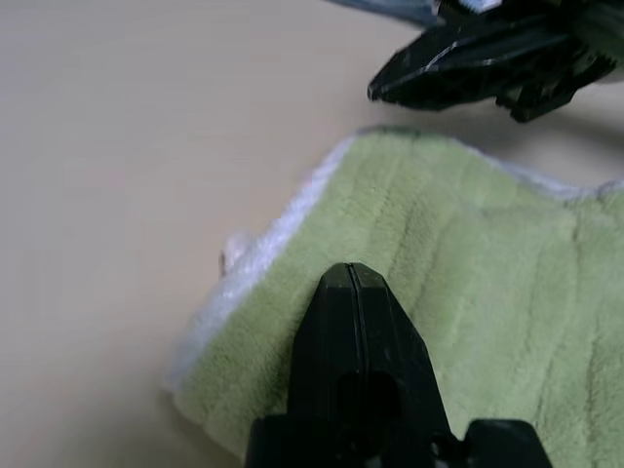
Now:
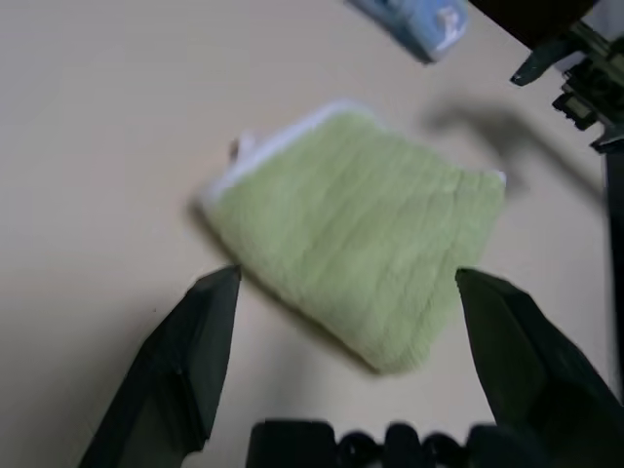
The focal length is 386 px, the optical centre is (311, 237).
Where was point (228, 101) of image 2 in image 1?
[178, 215]
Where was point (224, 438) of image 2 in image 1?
out of view
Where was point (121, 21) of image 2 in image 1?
[38, 161]
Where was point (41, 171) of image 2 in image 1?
out of view
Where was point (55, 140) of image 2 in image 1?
out of view
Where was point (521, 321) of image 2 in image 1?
on the gripper
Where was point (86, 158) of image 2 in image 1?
out of view
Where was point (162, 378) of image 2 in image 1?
on the gripper
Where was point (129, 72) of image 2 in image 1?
[43, 226]
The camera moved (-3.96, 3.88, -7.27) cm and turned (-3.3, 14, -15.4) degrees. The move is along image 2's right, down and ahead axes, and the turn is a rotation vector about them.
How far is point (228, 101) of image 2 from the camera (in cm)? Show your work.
Match in image 1: (178, 215)
Lens distortion: small
With the camera's turn undone = (178, 215) rotated by (3.3, -14, 15.4) degrees = (76, 136)
Parallax in x = 76 - 228 = -152 px
Pixels from centre = 76 - 311 = -235 px
Depth = (focal length * move right - pixels from centre * move ahead) / parallax = (386 * (-3.96) - (-235) * (-7.27)) / (-152) = (-1528.56 - 1708.45) / (-152) = -3237.01 / (-152) = 21.3 cm
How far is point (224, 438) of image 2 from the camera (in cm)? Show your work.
Match in image 1: out of view, so can't triangulate
Depth ~ 13.6 cm
